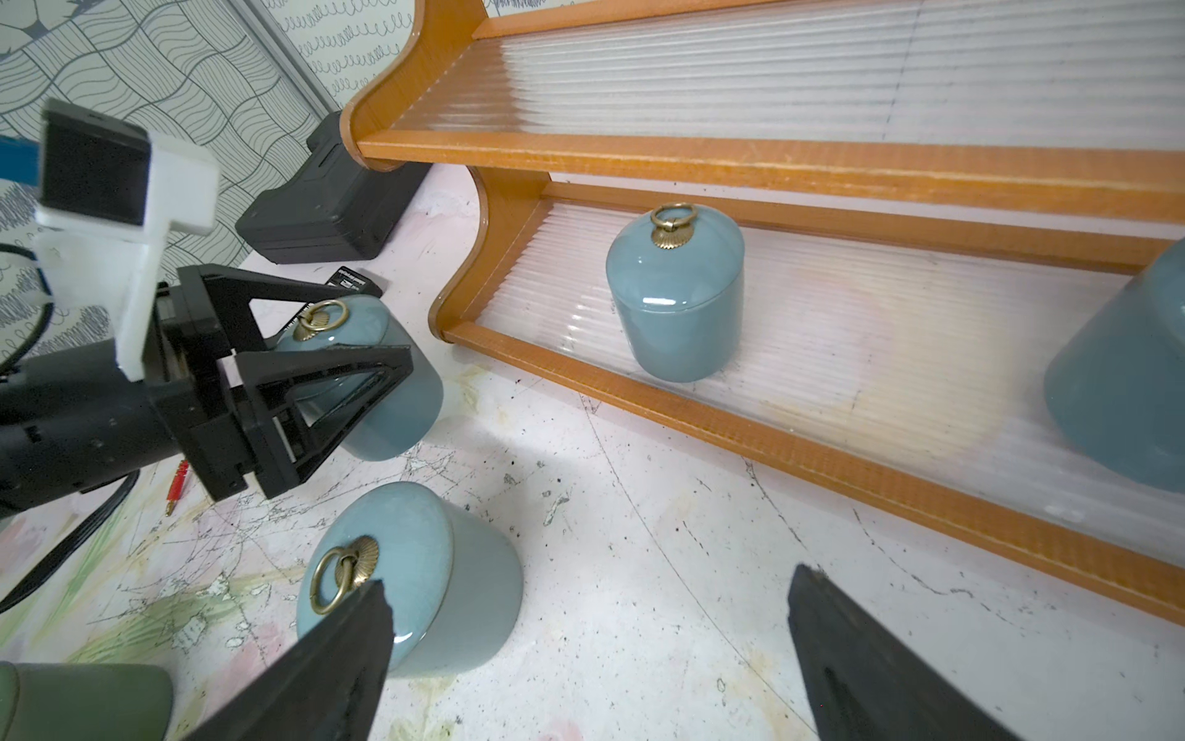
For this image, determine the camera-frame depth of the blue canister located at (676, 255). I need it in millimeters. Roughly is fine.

Its depth is about 212 mm.

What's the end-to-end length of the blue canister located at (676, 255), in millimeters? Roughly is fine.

Looks like 98 mm.

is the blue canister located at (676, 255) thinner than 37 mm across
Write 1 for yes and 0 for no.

0

